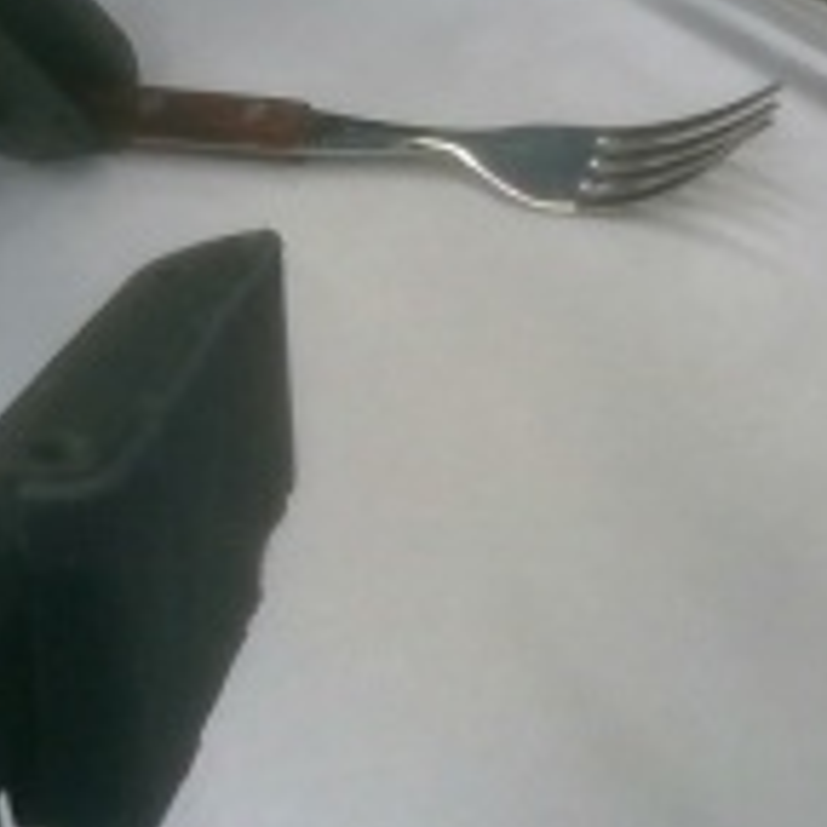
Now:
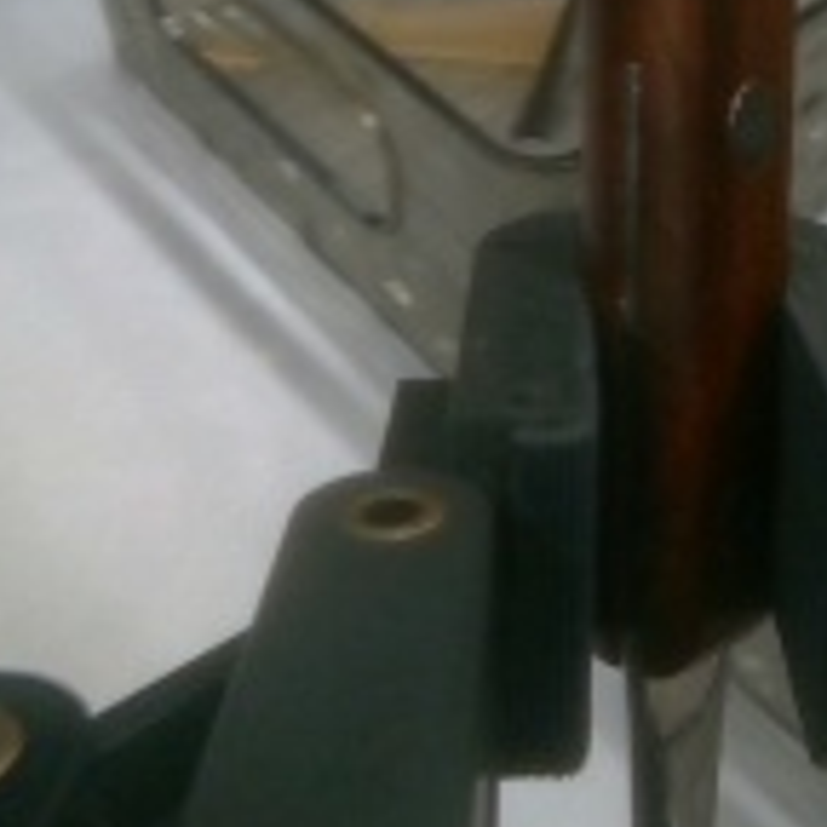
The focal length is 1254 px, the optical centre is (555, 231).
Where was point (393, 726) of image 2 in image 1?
on the gripper
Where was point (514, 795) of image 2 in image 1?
out of view
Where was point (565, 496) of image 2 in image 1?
on the gripper
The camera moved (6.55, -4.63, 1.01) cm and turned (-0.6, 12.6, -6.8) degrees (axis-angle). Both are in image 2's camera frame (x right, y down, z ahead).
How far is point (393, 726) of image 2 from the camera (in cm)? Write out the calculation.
Match in image 1: it moves with the camera, so can't triangulate
Depth ~ 5.2 cm
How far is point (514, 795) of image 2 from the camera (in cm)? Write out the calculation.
Match in image 1: out of view, so can't triangulate
Depth ~ 20.1 cm
